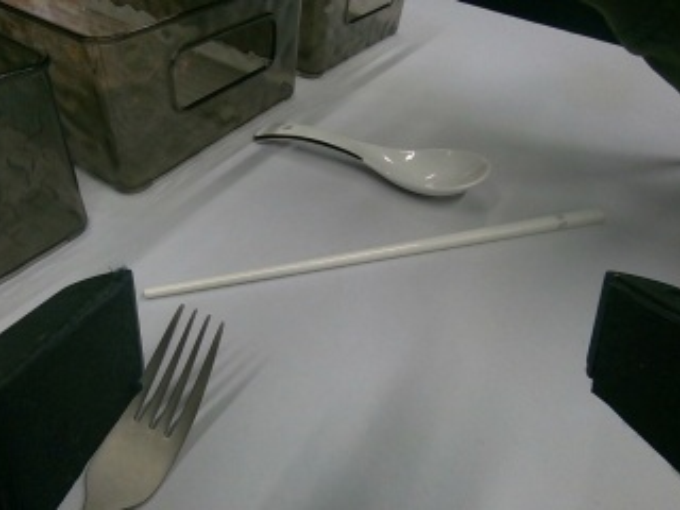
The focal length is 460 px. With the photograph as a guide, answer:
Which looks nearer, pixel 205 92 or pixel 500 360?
pixel 500 360

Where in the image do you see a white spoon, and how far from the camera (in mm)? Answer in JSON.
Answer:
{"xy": [404, 164], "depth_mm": 266}

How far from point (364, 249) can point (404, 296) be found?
0.105 ft

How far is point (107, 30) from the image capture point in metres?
0.356

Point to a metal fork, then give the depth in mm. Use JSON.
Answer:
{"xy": [156, 423], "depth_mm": 149}

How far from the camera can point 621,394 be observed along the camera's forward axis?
7.6cm

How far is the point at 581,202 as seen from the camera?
27.8 centimetres

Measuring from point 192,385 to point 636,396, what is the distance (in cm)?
13.4

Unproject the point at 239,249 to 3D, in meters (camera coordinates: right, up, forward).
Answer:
(-0.047, 0.002, 0.211)

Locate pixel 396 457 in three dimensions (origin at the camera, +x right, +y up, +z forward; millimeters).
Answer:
(19, -68, 156)

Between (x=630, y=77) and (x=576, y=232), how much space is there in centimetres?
26.2

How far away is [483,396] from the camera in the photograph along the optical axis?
6.99 inches

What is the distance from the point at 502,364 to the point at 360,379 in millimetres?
60

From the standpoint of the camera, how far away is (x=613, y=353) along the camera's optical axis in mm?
77

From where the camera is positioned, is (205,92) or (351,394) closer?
(351,394)

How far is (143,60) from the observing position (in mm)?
192

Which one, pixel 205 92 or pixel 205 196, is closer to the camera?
pixel 205 196

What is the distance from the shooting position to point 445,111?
1.093ft

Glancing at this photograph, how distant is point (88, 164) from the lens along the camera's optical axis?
22.5cm
